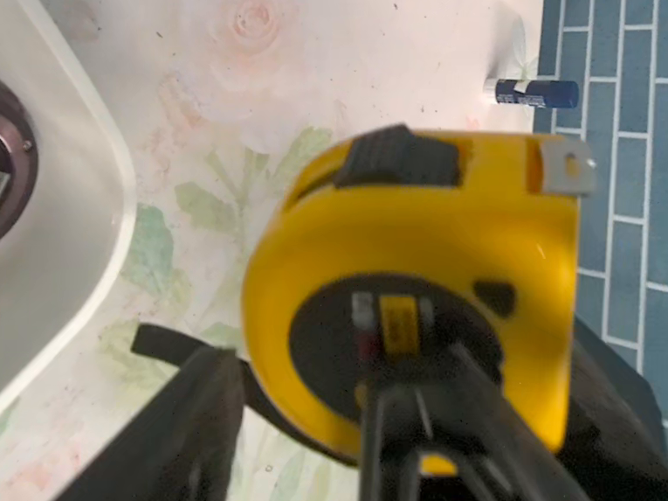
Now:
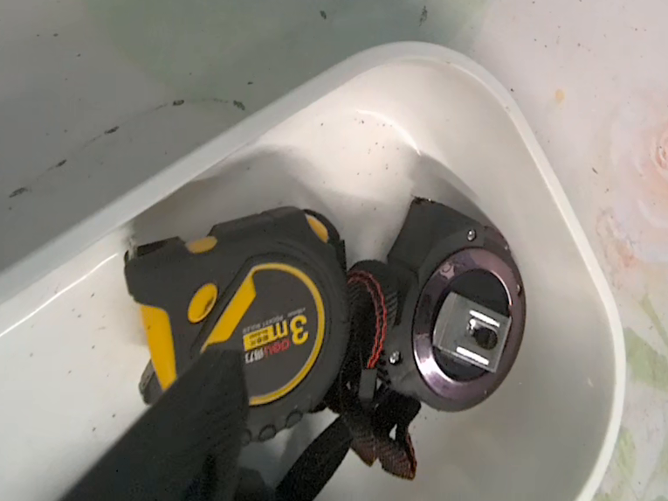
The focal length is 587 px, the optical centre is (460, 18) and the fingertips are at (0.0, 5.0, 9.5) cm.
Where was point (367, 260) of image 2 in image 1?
out of view
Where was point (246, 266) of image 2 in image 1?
out of view
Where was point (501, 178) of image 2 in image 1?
out of view
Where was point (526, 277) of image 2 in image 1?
[40, 134]
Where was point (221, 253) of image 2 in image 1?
out of view
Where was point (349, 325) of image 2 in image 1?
out of view
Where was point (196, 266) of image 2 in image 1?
out of view
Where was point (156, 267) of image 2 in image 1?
out of view
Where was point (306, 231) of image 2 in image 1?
out of view
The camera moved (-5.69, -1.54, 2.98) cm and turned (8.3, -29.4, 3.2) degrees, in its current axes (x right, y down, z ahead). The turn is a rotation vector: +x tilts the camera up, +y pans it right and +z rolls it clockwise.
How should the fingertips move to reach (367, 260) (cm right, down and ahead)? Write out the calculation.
Match in image 1: out of view, so can't triangulate
Depth ≈ 21.9 cm
Right of the camera ≈ -3.5 cm
Down from the camera ≈ 8.4 cm
Offset = (right, down, depth) − fingertips = (-3.5, 8.4, 21.9) − (0.0, 5.0, 9.5) = (-3.5, 3.4, 12.4) cm
If I closed now, would that point be between the fingertips? no
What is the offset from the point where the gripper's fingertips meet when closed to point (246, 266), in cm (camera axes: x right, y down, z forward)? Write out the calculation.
Match in image 1: out of view, so can't triangulate
Depth ≈ 18.7 cm
Right of the camera ≈ -6.8 cm
Down from the camera ≈ 7.3 cm
Offset = (right, down, depth) − fingertips = (-6.8, 7.3, 18.7) − (0.0, 5.0, 9.5) = (-6.8, 2.3, 9.2) cm
If I closed now, would that point be between the fingertips? no
